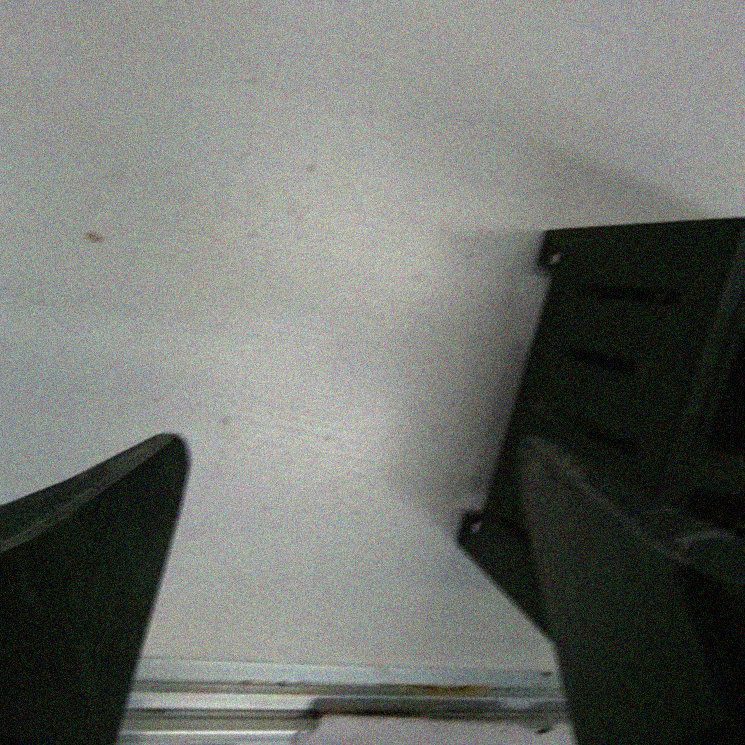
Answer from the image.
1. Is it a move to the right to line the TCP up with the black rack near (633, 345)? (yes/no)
yes
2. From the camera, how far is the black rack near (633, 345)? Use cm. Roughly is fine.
26 centimeters
